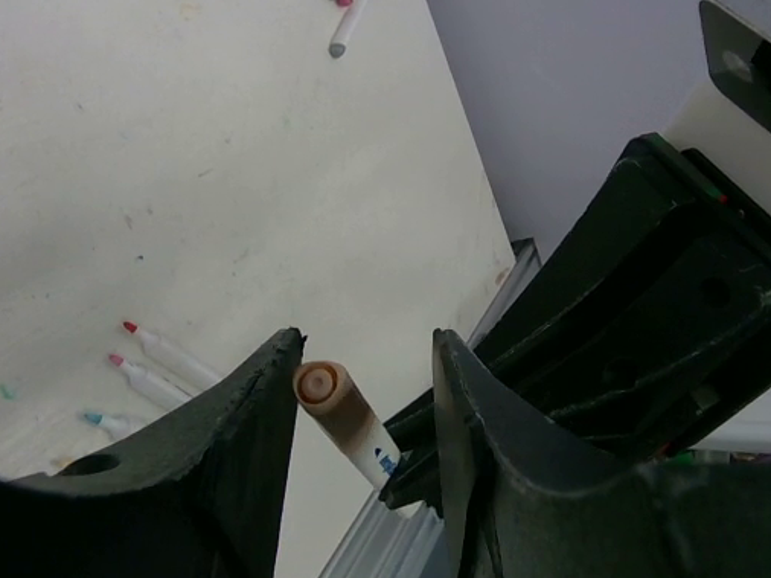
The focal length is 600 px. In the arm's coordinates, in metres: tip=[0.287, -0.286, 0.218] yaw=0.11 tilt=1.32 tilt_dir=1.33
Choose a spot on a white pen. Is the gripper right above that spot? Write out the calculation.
White pen: at (162, 350)
Where the gripper would land: (8, 372)
Error right in the picture ≈ 0.075 m
Error up in the picture ≈ 0.018 m
Picture right, in the arm's axes = (cos(yaw), sin(yaw)) = (cos(0.11), sin(0.11)) = (0.994, 0.110)
Picture up, in the arm's axes = (-sin(yaw), cos(yaw)) = (-0.110, 0.994)
Move = error right × picture right + error up × picture up = 0.075 × (0.994, 0.110) + 0.018 × (-0.110, 0.994) = (0.073, 0.026) m
Goal = tip + move = (0.287, -0.286) + (0.073, 0.026) = (0.360, -0.260) m
Length of the move = √(0.073² + 0.026²) = 0.077 m
Lined up (within 0.02 m)? 0.077 ≥ 0.02, so no
